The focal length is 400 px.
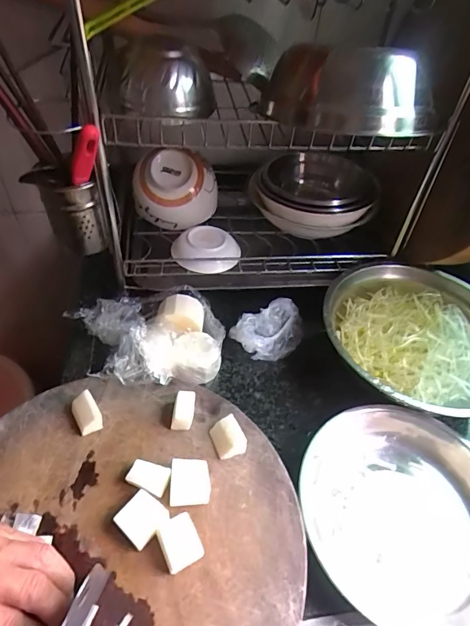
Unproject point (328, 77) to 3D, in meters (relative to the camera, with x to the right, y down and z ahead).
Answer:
(0.092, -0.231, 0.392)

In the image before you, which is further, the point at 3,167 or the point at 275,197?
the point at 3,167

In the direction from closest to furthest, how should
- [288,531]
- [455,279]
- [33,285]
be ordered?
[288,531]
[455,279]
[33,285]

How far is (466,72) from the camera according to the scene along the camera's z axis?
38.8cm

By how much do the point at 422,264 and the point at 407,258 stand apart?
0.020 meters

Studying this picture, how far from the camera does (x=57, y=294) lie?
0.883 m

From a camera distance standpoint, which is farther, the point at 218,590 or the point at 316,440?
the point at 316,440

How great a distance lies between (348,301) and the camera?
53.3cm

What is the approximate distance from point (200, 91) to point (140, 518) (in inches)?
16.80

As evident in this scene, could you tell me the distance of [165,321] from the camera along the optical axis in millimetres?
477

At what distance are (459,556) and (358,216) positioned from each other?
401 mm

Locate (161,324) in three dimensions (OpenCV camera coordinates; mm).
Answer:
(-85, 13, 468)

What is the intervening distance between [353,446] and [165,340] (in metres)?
0.235

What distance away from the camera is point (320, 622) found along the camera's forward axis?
1.097 ft

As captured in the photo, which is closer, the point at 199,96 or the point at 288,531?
the point at 288,531

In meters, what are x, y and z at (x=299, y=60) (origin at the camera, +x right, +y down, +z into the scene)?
(0.062, -0.243, 0.386)

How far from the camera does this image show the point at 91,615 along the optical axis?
288 millimetres

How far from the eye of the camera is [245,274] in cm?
56.5

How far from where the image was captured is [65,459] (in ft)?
1.192

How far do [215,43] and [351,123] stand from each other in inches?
9.88

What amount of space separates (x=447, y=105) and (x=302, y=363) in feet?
1.073

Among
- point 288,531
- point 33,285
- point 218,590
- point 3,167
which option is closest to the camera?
point 218,590

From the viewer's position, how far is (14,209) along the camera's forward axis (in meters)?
0.727
